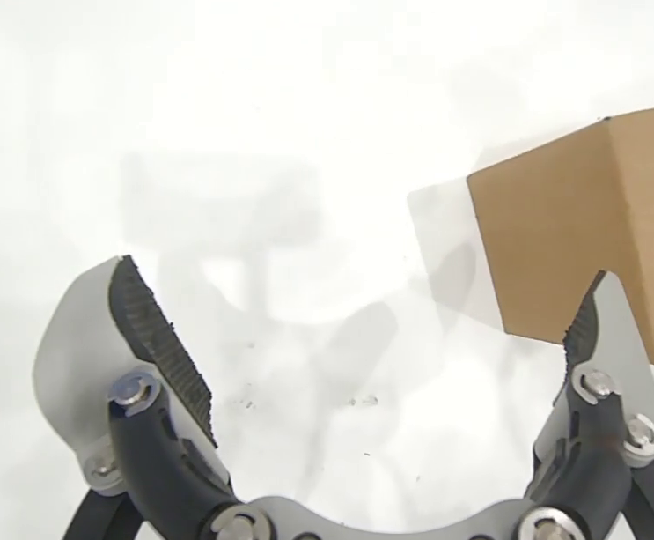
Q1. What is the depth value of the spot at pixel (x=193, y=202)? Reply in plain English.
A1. I'd say 165 mm.

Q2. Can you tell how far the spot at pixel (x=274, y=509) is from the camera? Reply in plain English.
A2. Roughly 66 mm.

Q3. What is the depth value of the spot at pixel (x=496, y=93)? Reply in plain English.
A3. The depth is 198 mm.

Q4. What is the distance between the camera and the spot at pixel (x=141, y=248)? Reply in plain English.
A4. Its depth is about 160 mm.

